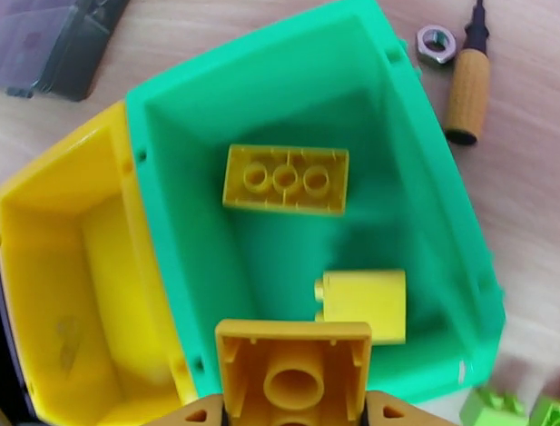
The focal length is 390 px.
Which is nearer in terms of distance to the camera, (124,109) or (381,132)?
(124,109)

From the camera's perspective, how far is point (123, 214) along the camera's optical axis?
0.803ft

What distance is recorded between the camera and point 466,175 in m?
0.19

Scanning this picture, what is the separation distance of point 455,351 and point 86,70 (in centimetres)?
31.1

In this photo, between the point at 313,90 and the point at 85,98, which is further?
the point at 85,98

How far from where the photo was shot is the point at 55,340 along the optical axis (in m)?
0.20

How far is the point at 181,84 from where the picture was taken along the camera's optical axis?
15.7 cm

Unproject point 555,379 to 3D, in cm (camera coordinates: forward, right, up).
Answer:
(16.4, 16.4, -9.8)

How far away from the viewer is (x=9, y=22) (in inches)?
9.67

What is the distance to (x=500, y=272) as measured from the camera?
182 millimetres

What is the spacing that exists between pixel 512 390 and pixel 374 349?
3.60 inches

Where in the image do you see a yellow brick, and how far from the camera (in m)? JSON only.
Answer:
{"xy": [293, 359], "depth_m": 0.072}

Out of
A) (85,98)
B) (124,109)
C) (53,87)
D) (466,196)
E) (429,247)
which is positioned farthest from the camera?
(85,98)

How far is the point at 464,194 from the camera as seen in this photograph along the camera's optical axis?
4.80 inches

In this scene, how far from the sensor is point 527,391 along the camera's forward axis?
168 mm

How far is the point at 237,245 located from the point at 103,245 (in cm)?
10.5

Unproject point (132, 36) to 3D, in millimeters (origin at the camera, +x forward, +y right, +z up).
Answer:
(265, -118, 142)

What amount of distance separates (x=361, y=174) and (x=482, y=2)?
0.480 ft
